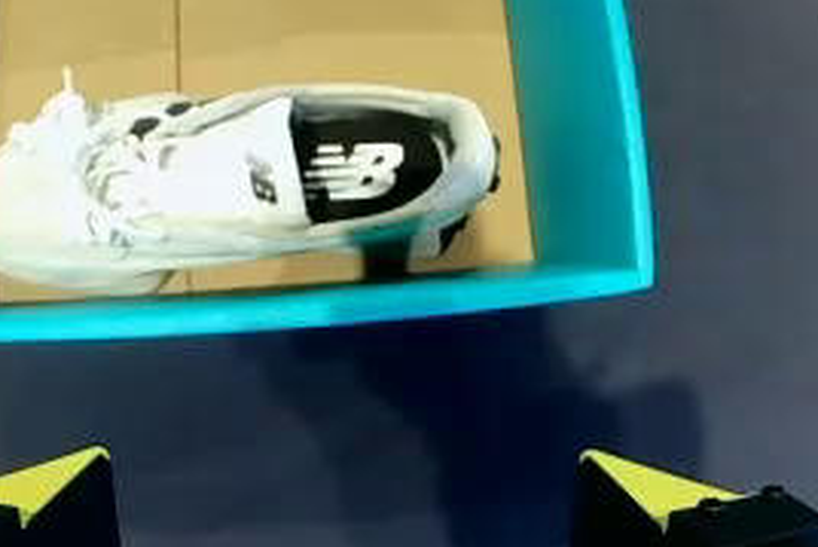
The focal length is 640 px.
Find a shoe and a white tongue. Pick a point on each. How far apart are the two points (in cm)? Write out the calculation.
Shoe: pixel (111, 197), depth: about 28.7 cm
White tongue: pixel (233, 172), depth: about 27.2 cm
Offset in the image plane: about 6.2 cm
Depth offset = 28.7 - 27.2 = 1.5 cm
Total distance = sqrt(offset in the image plane^2 + depth offset^2) = sqrt(6.2^2 + 1.5^2) = 6.4 cm
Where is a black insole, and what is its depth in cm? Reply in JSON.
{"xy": [370, 163], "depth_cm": 33.5}
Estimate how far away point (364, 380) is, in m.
0.383
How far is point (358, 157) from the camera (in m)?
0.336
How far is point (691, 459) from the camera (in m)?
0.393
